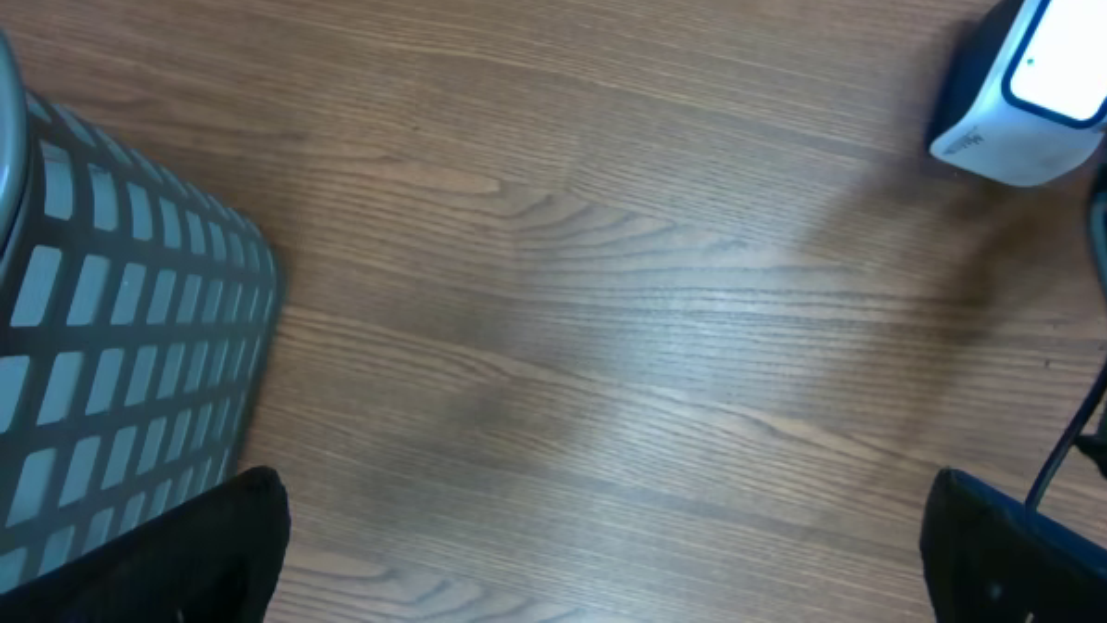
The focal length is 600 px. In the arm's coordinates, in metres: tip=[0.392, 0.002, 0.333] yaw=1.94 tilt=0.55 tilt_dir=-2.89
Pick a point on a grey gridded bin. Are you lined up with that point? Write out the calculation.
Grey gridded bin: at (138, 267)
Spot straight below the gripper: (561, 379)
Gap right in the picture ≈ -0.174 m
Gap up in the picture ≈ 0.054 m
Picture right, in the arm's axes = (cos(yaw), sin(yaw)) = (cos(1.94), sin(1.94)) = (-0.361, 0.933)
Picture up, in the arm's axes = (-sin(yaw), cos(yaw)) = (-0.933, -0.361)
Move = gap right × picture right + gap up × picture up = -0.174 × (-0.361, 0.933) + 0.054 × (-0.933, -0.361) = (0.012, -0.182) m
Target = tip + move = (0.392, 0.002) + (0.012, -0.182) = (0.404, -0.180) m
Distance to move = √(0.012² + (-0.182)²) = 0.182 m
Lined up (within 0.02 m)? 0.182 ≥ 0.02, so no
